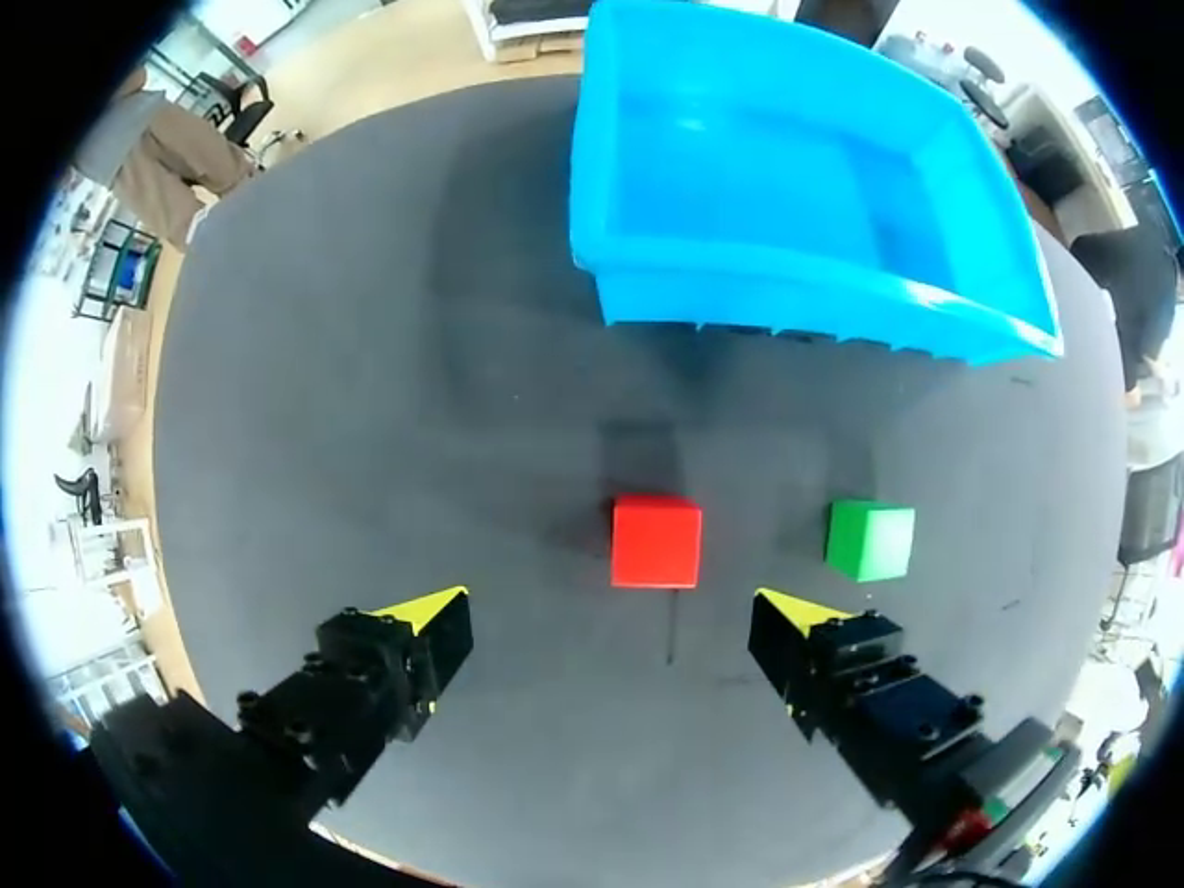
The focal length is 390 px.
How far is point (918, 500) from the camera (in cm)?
15.1
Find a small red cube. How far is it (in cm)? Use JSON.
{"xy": [655, 528], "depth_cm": 12.8}
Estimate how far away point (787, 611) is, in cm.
7.9
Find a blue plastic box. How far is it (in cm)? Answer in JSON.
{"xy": [770, 176], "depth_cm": 14.8}
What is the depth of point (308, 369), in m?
0.162
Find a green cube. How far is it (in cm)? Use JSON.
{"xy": [870, 544], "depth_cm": 12.5}
